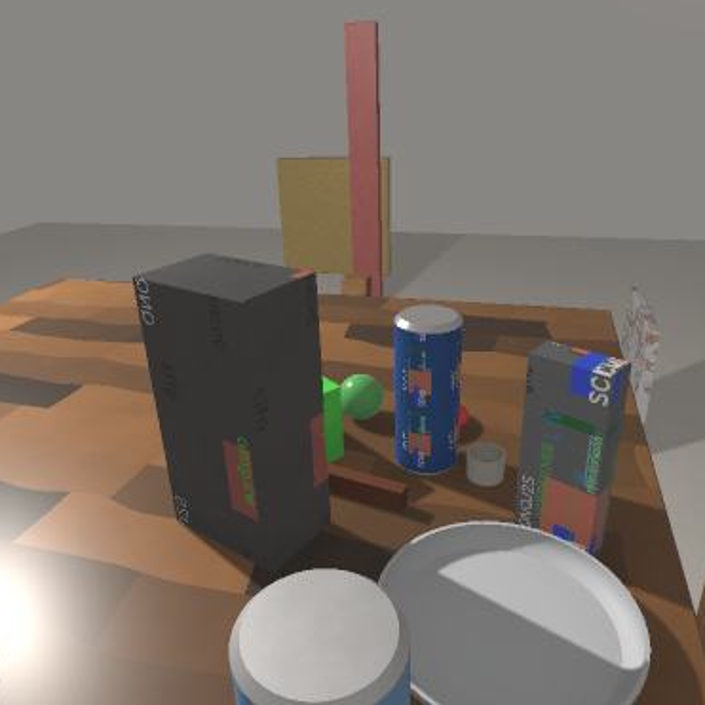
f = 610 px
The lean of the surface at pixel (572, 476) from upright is 0°.
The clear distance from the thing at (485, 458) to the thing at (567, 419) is 4.1 cm.
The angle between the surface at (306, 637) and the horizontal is 0°.
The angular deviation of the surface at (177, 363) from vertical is 0°.
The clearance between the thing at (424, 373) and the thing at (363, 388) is 4.7 cm.
